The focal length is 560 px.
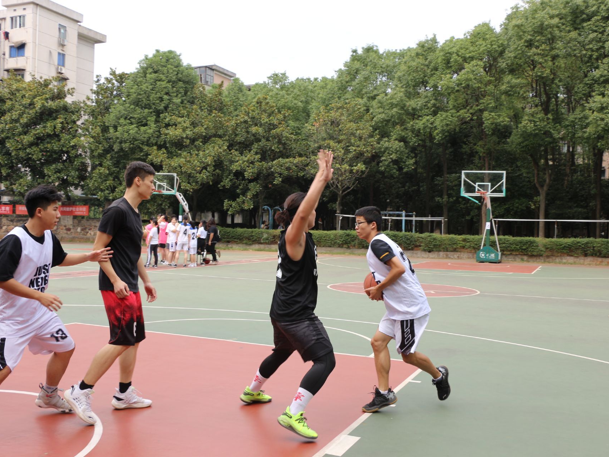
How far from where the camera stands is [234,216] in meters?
46.1

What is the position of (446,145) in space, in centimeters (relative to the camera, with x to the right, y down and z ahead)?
(927, -539, 3638)

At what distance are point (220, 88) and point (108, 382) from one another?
31863mm

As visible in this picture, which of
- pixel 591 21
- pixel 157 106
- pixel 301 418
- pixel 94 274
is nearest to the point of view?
pixel 301 418

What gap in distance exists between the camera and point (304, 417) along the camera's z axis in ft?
14.1

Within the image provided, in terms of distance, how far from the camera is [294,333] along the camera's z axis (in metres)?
4.15

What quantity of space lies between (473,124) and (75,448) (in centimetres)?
3258

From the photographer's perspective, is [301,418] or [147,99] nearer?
[301,418]

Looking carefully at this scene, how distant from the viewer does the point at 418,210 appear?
4076 centimetres

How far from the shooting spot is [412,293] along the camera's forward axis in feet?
15.8

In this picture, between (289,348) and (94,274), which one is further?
(94,274)

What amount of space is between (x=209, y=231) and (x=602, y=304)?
13.3 meters

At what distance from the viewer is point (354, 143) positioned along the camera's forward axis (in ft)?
106

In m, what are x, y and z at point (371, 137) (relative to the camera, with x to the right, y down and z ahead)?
(4.04, -5.47, 33.74)

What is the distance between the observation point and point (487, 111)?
96.6 feet

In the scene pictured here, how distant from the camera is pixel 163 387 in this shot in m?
5.27

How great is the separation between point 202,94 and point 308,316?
33058 millimetres

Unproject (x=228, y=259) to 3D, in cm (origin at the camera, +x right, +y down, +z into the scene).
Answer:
(-332, 134, 2446)

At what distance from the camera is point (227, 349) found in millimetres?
6897

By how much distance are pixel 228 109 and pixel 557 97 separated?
19.1m

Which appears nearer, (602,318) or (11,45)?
(602,318)

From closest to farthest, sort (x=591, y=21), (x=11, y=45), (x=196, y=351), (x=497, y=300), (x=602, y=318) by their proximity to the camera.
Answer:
(x=196, y=351)
(x=602, y=318)
(x=497, y=300)
(x=591, y=21)
(x=11, y=45)

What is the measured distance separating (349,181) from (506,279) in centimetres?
1669
